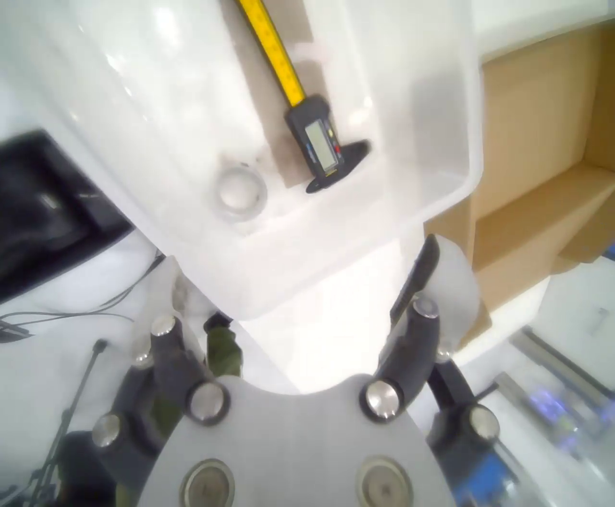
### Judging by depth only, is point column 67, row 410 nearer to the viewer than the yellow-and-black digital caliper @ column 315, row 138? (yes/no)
no

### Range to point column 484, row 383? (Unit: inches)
132.5 inches

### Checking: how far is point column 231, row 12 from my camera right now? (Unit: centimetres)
14.9 centimetres

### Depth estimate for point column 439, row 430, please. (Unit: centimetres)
6.7 centimetres

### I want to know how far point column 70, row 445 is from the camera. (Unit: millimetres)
670 millimetres

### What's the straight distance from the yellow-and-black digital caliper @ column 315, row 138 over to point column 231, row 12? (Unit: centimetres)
10.2 centimetres

